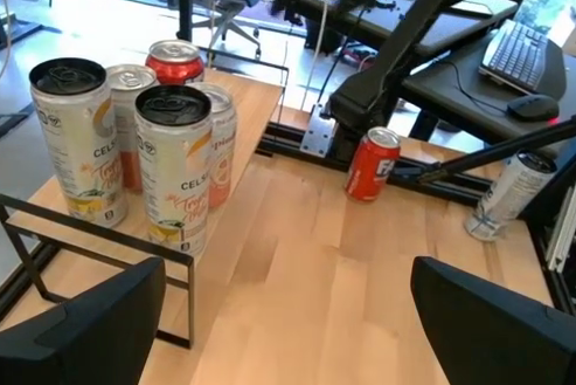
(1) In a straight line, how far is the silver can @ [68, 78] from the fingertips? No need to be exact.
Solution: approx 0.25 m
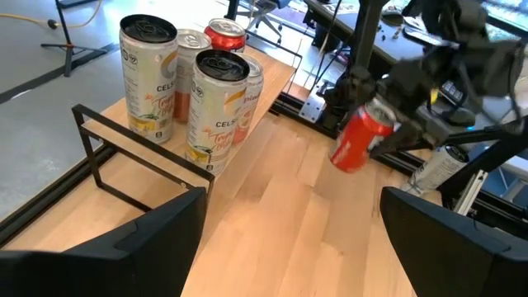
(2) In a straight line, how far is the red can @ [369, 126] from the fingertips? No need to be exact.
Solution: approx 0.34 m
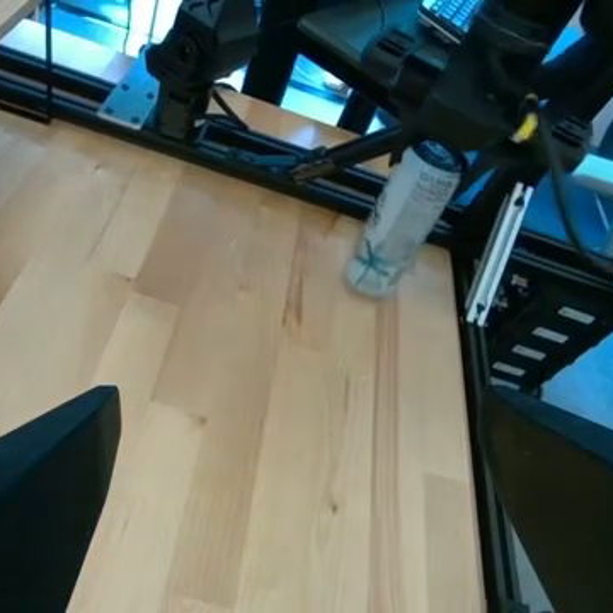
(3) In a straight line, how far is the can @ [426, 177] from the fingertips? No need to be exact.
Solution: approx 0.42 m
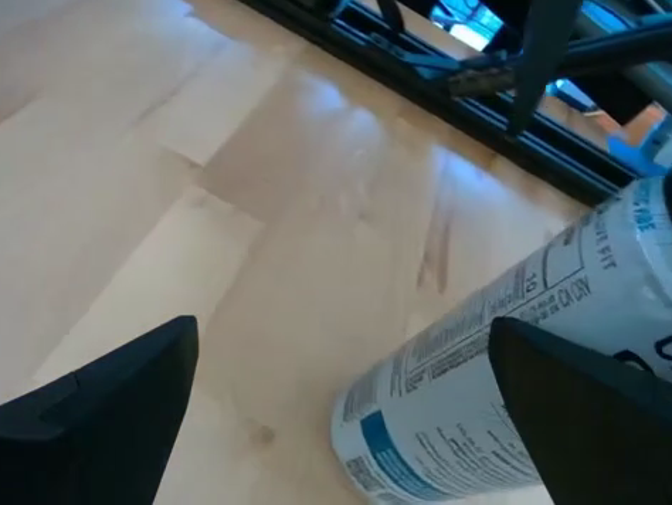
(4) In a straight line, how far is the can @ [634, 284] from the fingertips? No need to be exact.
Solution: approx 0.06 m
